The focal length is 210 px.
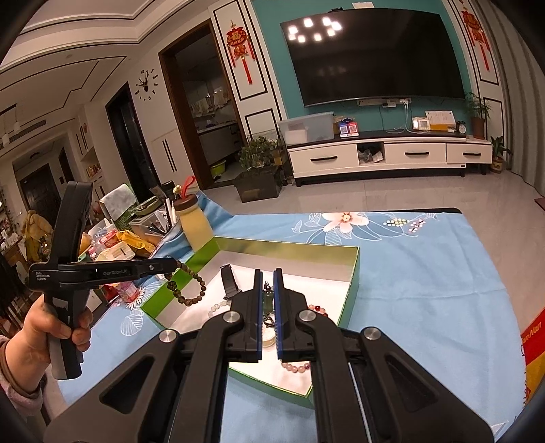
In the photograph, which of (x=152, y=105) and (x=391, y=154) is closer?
(x=391, y=154)

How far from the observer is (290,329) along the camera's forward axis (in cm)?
7.7

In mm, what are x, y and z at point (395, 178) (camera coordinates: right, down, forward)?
(1120, -381, 1587)

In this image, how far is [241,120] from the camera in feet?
6.726

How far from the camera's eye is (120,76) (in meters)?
2.141

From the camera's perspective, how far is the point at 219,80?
3366 millimetres

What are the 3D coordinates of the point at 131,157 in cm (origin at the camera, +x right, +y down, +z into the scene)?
(-256.2, -120.4, 317.3)

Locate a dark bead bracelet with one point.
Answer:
(187, 283)

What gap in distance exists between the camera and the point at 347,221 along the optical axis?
45.5 cm

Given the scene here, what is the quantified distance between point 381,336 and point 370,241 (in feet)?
1.151

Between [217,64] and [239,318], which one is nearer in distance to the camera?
[239,318]

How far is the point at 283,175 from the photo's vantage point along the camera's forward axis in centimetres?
201.1

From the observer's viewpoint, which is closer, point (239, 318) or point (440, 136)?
point (239, 318)

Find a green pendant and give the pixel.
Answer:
[268, 302]

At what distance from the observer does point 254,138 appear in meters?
2.111

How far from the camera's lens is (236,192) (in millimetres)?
2331

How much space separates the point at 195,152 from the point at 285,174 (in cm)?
137.6

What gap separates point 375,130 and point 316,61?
0.857m

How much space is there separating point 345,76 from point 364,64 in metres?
0.237
